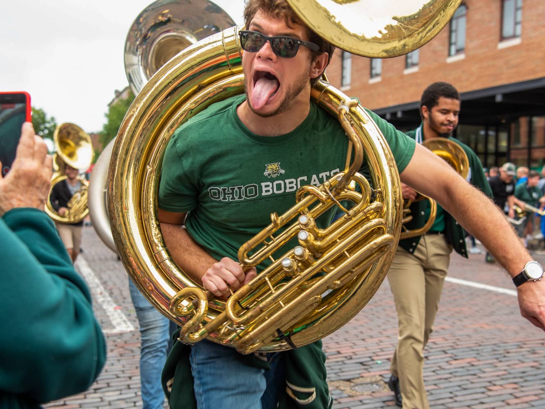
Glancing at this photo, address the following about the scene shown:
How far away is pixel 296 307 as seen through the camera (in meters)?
2.02

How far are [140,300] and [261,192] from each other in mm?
1916

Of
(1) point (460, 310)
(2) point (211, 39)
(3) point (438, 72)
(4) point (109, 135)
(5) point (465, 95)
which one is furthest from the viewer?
(4) point (109, 135)

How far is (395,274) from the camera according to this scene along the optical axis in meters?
4.21

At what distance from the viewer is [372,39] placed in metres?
1.96

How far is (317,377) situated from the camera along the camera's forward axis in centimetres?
237

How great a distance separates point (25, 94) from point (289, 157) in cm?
89

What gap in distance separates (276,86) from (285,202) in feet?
1.30

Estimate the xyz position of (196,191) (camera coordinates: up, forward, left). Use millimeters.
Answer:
(45, 2341, 263)

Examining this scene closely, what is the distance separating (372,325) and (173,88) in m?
5.01

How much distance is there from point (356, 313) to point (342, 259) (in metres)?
0.25

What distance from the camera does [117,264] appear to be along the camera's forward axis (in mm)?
12534

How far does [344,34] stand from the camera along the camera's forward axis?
1.92m

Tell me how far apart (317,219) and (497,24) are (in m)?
21.1

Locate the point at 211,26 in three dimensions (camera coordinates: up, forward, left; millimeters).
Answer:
(1019, 3847, 349)

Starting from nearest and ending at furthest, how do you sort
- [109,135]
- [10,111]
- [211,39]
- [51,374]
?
[51,374], [10,111], [211,39], [109,135]

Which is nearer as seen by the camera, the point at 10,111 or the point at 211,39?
the point at 10,111

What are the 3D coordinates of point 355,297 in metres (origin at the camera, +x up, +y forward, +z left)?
(-0.30, 2.16, -0.27)

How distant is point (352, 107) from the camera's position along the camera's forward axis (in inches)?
88.5

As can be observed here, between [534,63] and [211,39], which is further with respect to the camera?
[534,63]

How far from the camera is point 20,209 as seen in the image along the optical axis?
4.39 ft

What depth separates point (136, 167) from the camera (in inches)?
91.2
